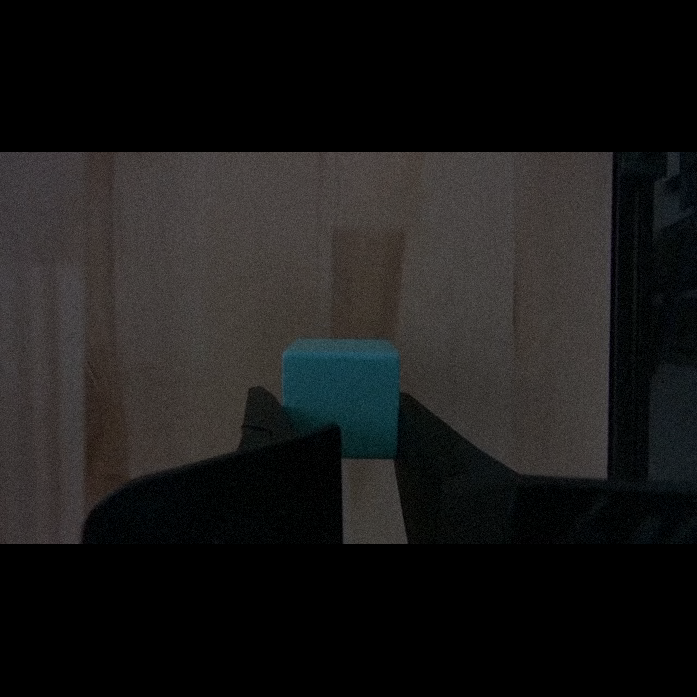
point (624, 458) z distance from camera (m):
0.15
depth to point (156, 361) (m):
0.14
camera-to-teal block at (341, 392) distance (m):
0.09
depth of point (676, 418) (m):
0.15
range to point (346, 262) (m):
0.15
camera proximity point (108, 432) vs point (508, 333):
point (108, 432)
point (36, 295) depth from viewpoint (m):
0.13
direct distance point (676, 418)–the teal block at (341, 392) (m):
0.16
